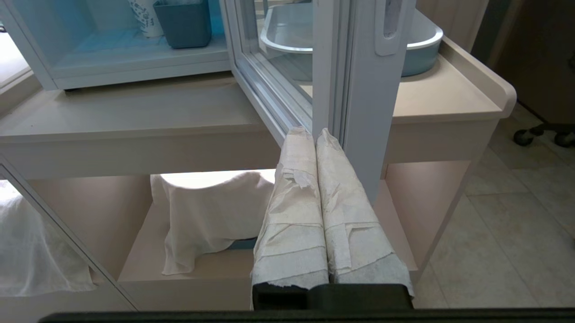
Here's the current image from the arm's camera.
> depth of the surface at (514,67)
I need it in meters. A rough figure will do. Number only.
2.01
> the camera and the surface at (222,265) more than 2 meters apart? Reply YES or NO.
NO
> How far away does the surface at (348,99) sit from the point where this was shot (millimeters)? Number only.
187
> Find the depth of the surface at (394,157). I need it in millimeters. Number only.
500
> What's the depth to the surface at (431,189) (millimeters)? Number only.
676
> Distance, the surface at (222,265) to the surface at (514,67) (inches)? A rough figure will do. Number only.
92
